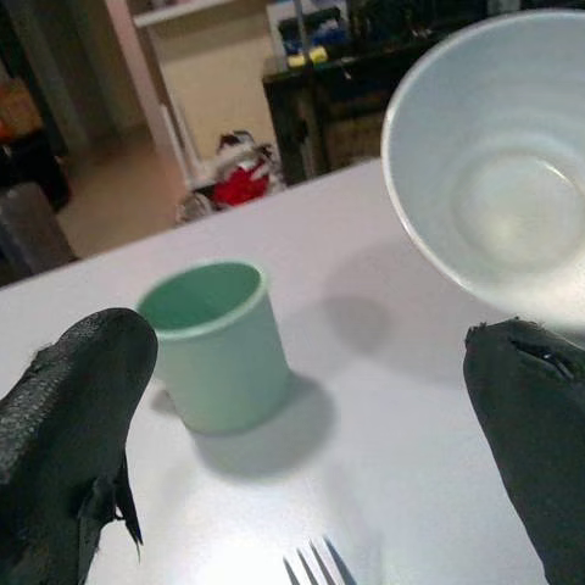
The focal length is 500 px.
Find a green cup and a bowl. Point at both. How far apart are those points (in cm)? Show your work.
Green cup: pixel (215, 341), depth ≈ 25.9 cm
Bowl: pixel (530, 170), depth ≈ 27.6 cm
Gap across the image ≈ 19.9 cm
Depth gap = 27.6 - 25.9 = 1.7 cm
Total distance = √(gap across the image² + depth gap²) = √(19.9² + 1.7²) = 20.0 cm
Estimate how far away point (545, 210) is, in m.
0.27
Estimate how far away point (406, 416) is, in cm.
27.7
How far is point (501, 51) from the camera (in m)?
0.25
